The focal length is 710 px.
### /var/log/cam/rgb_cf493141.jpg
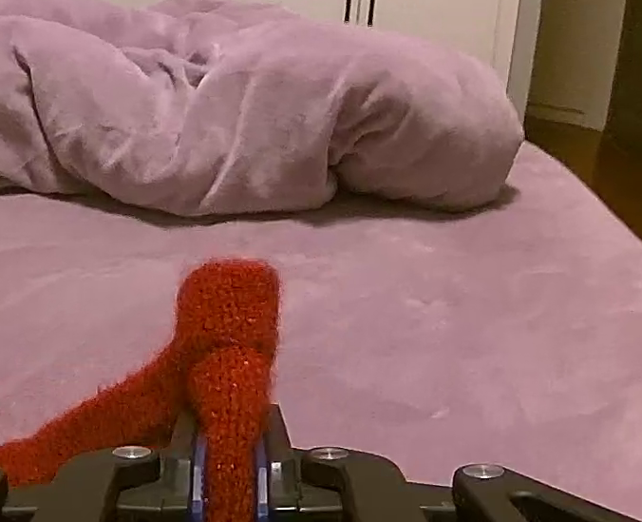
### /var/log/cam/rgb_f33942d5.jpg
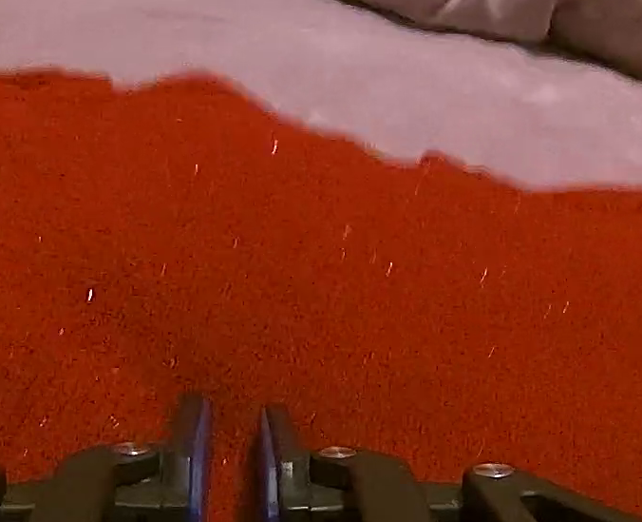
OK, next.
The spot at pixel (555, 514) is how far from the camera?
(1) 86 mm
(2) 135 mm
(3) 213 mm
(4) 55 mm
1

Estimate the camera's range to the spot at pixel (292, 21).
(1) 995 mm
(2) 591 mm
2

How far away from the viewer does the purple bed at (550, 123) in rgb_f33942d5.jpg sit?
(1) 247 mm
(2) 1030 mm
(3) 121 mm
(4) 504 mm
4

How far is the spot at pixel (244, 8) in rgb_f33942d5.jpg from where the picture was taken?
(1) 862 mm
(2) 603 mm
2

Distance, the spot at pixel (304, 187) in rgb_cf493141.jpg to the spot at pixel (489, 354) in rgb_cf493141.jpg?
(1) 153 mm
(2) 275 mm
2

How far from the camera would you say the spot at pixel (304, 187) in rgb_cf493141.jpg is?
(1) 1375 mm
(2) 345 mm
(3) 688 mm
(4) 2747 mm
3

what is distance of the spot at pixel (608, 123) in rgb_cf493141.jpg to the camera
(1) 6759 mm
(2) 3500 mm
2

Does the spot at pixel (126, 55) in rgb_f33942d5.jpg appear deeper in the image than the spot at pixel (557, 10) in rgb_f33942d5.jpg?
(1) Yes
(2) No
2

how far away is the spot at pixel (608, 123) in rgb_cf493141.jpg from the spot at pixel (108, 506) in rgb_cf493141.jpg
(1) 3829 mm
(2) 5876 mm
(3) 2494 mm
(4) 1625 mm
1

